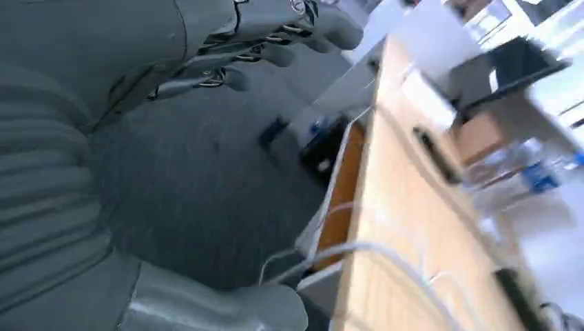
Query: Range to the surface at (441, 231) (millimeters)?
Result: It's roughly 507 mm from the lens.
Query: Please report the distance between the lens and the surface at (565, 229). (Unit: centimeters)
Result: The depth is 72.1 cm.
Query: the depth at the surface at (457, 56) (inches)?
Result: 52.8 in or so.
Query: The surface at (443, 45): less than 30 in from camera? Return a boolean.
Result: false
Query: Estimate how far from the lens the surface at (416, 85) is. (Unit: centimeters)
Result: The surface at (416, 85) sits about 96.8 cm away.
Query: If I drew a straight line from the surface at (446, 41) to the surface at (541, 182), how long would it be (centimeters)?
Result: They're about 93.6 cm apart.
